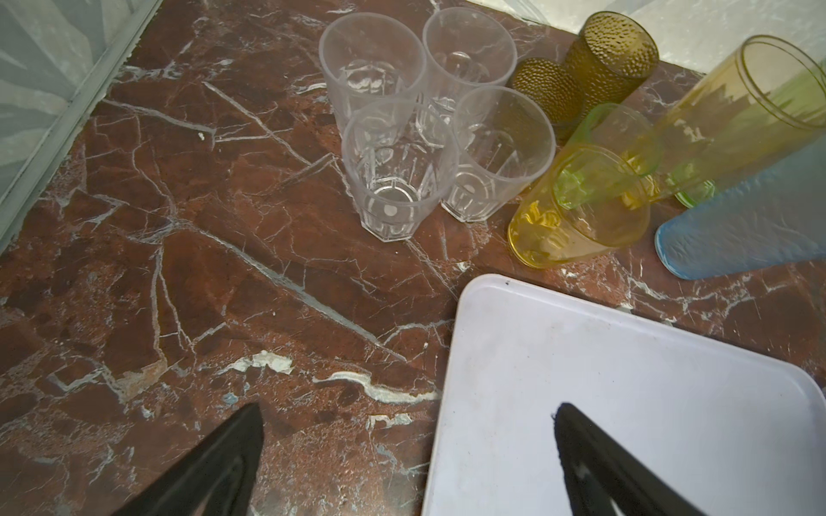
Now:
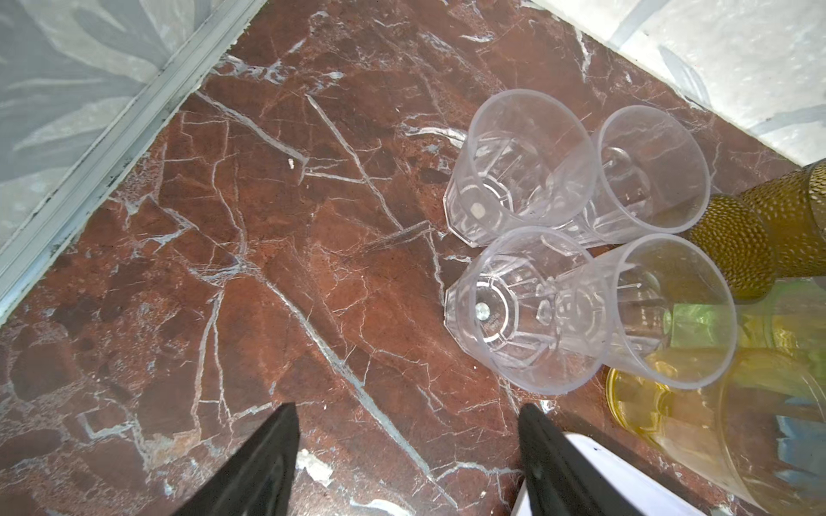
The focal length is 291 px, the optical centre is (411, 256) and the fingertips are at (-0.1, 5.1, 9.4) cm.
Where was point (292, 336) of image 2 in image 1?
[232, 266]
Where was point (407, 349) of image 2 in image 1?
[335, 252]
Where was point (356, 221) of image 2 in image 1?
[269, 167]
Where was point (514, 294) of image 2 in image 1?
[413, 187]
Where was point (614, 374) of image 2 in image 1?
[511, 230]
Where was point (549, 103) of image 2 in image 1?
[380, 19]
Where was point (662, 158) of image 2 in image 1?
[485, 45]
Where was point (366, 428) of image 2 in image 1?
[314, 321]
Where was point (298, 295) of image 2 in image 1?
[230, 234]
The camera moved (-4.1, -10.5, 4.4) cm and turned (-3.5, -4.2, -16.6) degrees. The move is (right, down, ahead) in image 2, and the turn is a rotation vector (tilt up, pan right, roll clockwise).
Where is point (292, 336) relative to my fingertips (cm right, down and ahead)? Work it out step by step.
In image 1: (232, 266)
Lens distortion: small
With the camera's turn undone = (232, 266) rotated by (3.5, 4.2, 16.6) degrees = (266, 202)
Shift in y = 202 - 336 = -134 px
Pixels from centre = 202 - 256 = -54 px
Depth = (focal length * move down - pixels from centre * move ahead) / shift = (291 * (-10.5) - (-54) * 4.4) / (-134) = (-3055.5 - (-237.6)) / (-134) = -2817.9 / (-134) = 21.0 cm
Right of the camera ~ -8.6 cm
Down from the camera ~ 5.4 cm
Offset = (right, down, depth) - fingertips = (-8.6, 5.4, 21.0) - (-0.1, 5.1, 9.4) = (-8.5, 0.3, 11.6) cm
If I closed now, would that point be between the fingertips? no
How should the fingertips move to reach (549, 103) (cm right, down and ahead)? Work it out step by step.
In image 1: (380, 19)
Lens distortion: small, but non-square pixels can throw off triangulation
Depth ~ 18.6 cm
Right of the camera ~ 8.8 cm
Down from the camera ~ -9.2 cm
Offset = (right, down, depth) - fingertips = (8.8, -9.2, 18.6) - (-0.1, 5.1, 9.4) = (8.9, -14.3, 9.2) cm
If I closed now, would that point be between the fingertips? no
